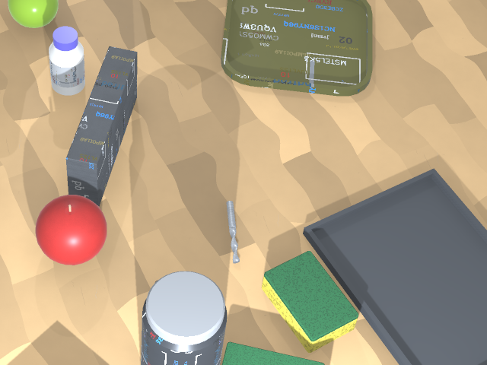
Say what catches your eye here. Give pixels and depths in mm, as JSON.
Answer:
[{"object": "sponge", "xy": [309, 301], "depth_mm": 1149}]

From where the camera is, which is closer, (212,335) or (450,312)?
(212,335)

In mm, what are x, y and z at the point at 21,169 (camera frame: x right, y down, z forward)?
(-266, -15, 1262)

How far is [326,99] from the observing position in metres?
1.374

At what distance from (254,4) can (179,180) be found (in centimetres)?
32.6

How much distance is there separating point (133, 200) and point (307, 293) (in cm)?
24.4

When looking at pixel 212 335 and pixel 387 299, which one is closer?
pixel 212 335

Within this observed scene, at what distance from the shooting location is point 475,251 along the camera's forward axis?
124.6cm

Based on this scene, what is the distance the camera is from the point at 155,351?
1.022 meters

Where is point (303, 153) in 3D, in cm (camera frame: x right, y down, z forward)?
(7.5, -3.7, 131.7)

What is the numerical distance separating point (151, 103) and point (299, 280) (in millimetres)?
331

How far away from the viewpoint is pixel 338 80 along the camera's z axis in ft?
4.569

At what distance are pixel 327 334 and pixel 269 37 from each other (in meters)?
0.470

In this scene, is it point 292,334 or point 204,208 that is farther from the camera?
point 204,208

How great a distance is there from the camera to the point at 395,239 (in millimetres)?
1245

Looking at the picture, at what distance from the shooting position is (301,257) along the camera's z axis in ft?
3.881

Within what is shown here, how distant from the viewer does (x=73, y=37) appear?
128.1 cm

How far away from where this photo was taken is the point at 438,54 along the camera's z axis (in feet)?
4.738
